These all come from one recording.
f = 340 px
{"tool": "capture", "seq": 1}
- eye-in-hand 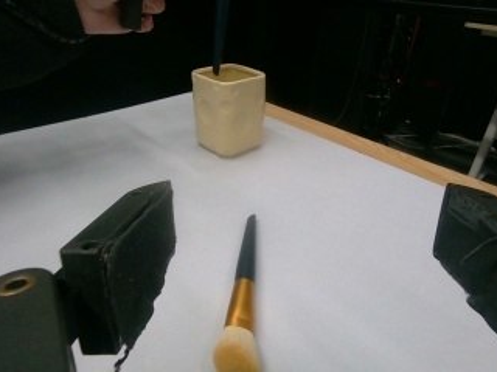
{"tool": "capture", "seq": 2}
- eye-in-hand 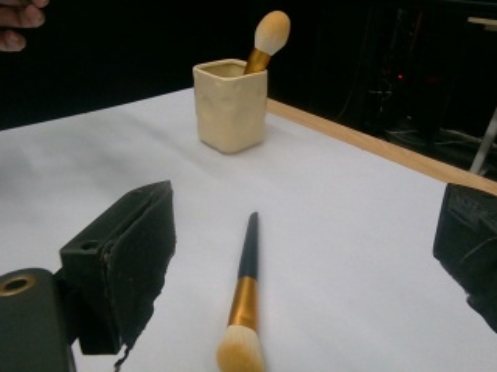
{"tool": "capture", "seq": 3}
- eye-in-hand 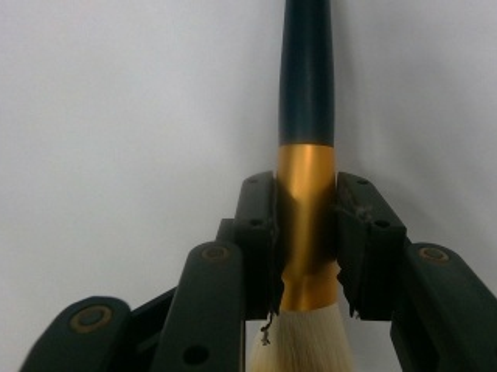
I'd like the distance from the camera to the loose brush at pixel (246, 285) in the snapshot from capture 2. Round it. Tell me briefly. About 27 cm.
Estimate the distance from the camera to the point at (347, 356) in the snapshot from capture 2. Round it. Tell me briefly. Roughly 23 cm from the viewpoint.
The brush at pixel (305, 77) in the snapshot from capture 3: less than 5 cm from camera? No
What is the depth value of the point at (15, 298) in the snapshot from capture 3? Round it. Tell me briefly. Roughly 14 cm.
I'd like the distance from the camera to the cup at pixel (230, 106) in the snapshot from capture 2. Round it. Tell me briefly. Somewhere near 43 cm.
